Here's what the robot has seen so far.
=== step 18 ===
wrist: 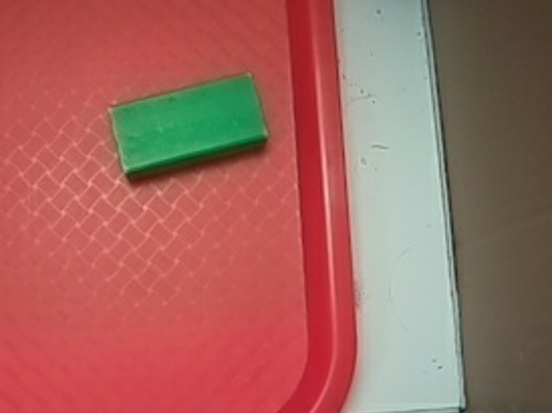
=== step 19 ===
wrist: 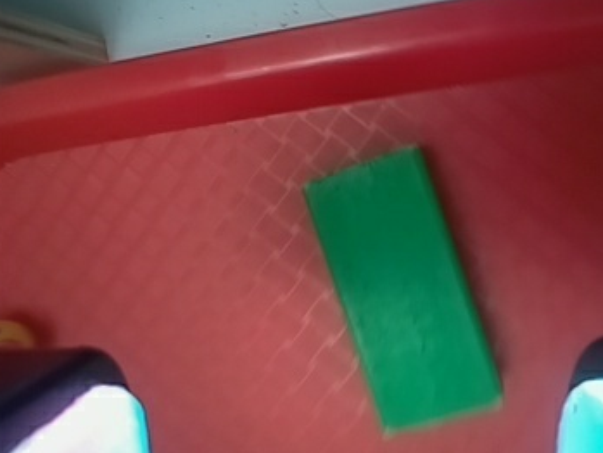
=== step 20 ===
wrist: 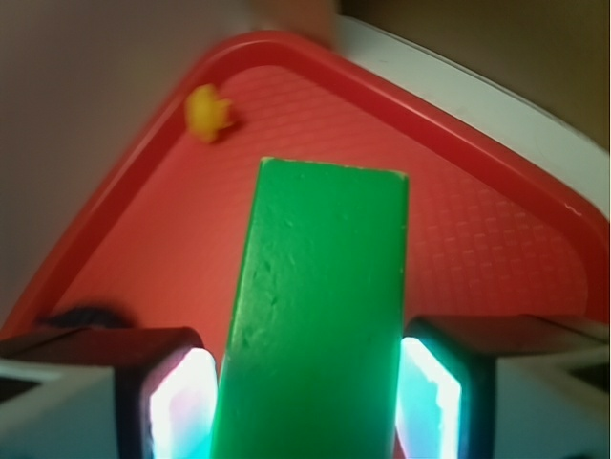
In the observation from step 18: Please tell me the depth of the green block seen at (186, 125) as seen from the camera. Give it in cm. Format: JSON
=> {"estimate_cm": 28.4}
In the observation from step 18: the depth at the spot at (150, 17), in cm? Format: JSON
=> {"estimate_cm": 30.3}
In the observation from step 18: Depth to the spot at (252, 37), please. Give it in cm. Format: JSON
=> {"estimate_cm": 30.7}
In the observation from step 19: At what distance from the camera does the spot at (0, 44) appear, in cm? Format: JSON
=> {"estimate_cm": 13.9}
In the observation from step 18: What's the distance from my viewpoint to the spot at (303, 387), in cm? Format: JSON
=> {"estimate_cm": 27.5}
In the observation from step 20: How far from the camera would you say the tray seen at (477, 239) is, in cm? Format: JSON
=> {"estimate_cm": 17.9}
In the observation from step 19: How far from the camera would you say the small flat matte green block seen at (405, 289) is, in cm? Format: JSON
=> {"estimate_cm": 13.8}
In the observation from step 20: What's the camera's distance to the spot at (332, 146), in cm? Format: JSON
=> {"estimate_cm": 20.8}
